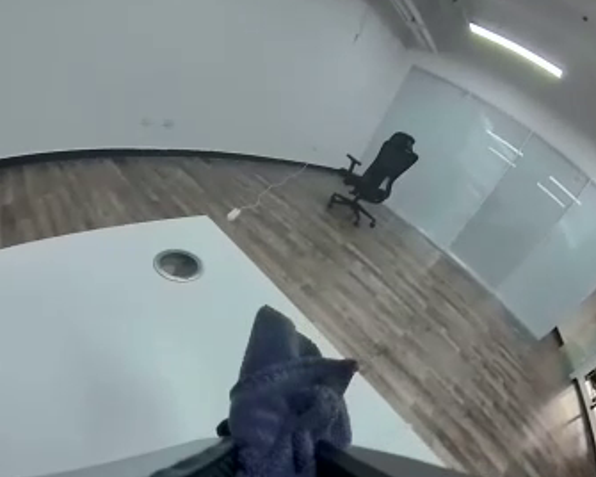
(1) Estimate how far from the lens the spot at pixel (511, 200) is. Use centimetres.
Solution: 337.6
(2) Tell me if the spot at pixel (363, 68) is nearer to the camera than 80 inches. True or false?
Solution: False.
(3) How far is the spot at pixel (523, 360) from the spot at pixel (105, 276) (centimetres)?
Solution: 358.0
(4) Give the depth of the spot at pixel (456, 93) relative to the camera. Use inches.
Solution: 146.4
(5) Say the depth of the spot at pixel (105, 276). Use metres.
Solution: 0.271
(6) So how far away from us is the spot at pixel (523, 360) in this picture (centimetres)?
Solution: 228.3
